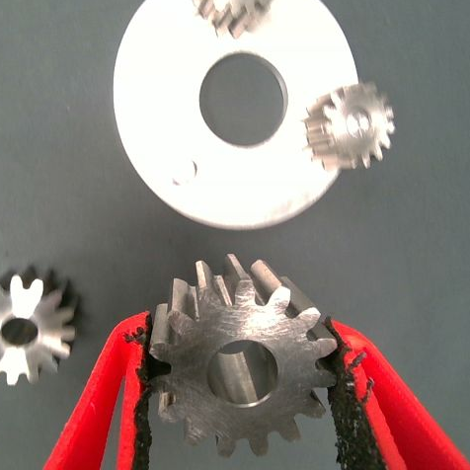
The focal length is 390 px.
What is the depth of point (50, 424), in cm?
22.0
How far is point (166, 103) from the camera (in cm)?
20.0
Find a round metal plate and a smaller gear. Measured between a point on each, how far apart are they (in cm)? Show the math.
Round metal plate: pixel (173, 115), depth: about 20.2 cm
Smaller gear: pixel (239, 366), depth: about 9.6 cm
Offset in the image plane: about 10.0 cm
Depth offset = 20.2 - 9.6 = 10.6 cm
Distance = sqrt(offset in the image plane^2 + depth offset^2) = sqrt(10.0^2 + 10.6^2) = 14.6 cm
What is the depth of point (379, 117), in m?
0.198
